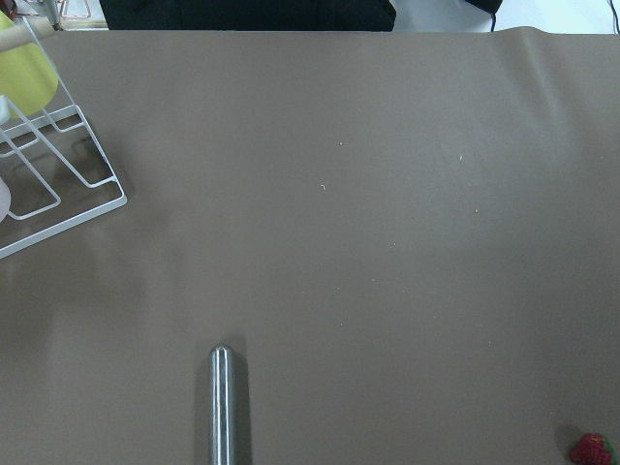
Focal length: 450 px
Is the gap between the camera and point (2,392) smaller than 600 mm?
A. No
B. Yes
Answer: B
Distance of point (77,54) from the lens?
A. 287 mm
B. 536 mm
Answer: B
Find the distance between point (28,334) and the camera.
A. 611 mm
B. 911 mm
C. 274 mm
D. 409 mm
Answer: D
Please verify whether the lens is less than 1000 mm from point (131,26).
A. No
B. Yes
Answer: B
Can you tell how far point (571,354) is from the camera?
A. 287 mm
B. 466 mm
Answer: B
Q: distance between point (77,54) and point (131,26)?
A. 321 mm
B. 191 mm
C. 114 mm
Answer: C
